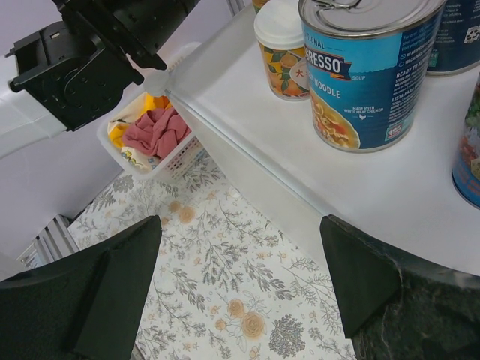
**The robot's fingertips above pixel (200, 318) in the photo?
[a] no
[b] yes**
[b]

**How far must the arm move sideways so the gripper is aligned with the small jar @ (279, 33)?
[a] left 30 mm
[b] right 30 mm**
[b]

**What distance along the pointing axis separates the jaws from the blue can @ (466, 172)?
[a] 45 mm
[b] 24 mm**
[a]

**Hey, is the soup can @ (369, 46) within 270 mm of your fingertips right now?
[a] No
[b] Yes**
[b]

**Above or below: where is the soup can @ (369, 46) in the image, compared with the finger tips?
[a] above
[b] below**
[a]

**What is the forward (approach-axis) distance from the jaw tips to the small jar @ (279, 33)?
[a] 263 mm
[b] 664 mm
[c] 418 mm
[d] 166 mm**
[d]

